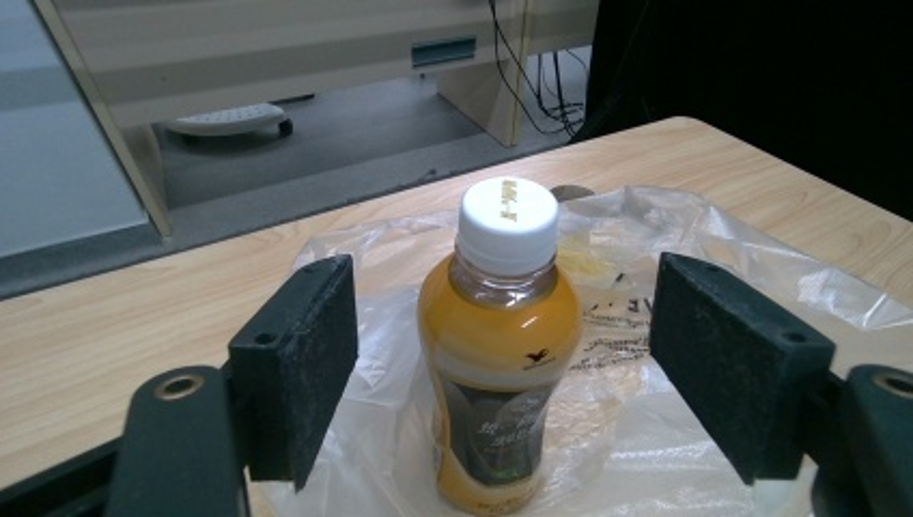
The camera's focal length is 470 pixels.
Would you mind estimating how wide the white cap at <509, 210> is? Round it.
3 cm

